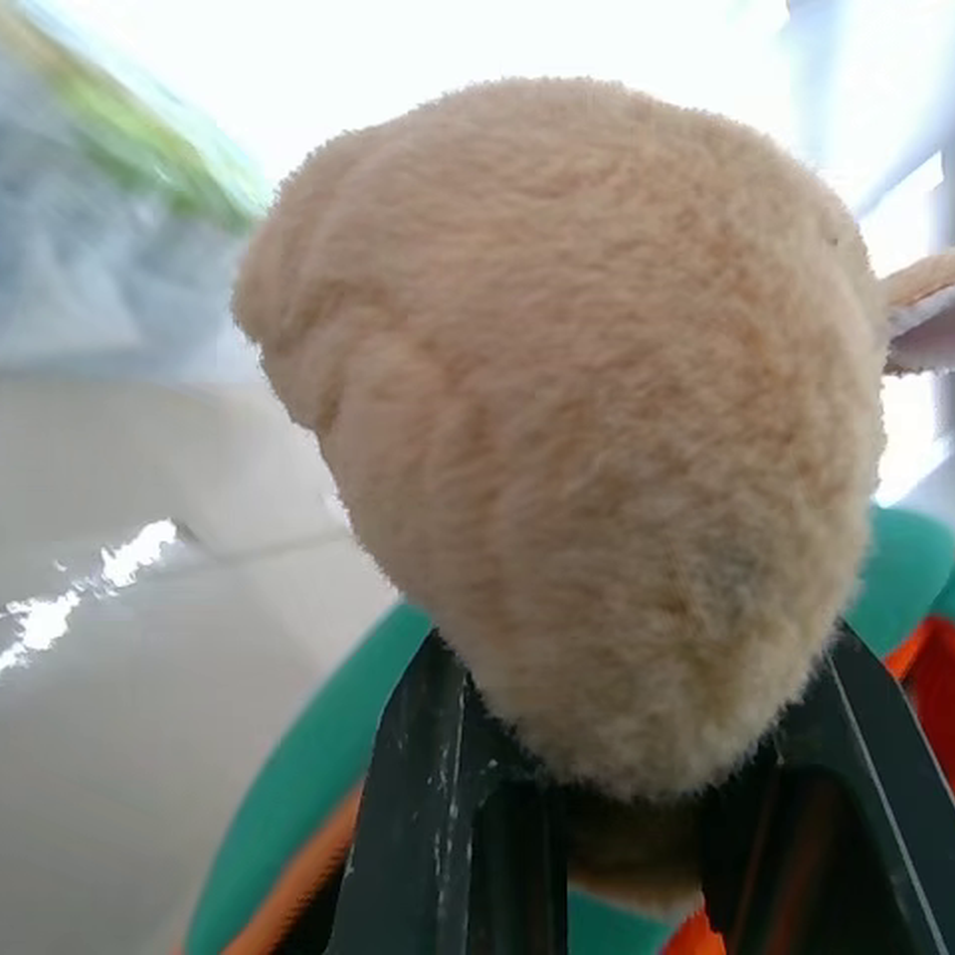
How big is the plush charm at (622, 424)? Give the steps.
Real size ≈ 6.1 cm
Opposite edges: (269, 216), (860, 564)
Size in the image = √((860 - 269)² + (564 - 216)²) = 686 px
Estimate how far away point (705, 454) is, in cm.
5.4
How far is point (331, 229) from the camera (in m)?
0.068
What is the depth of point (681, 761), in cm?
5.7
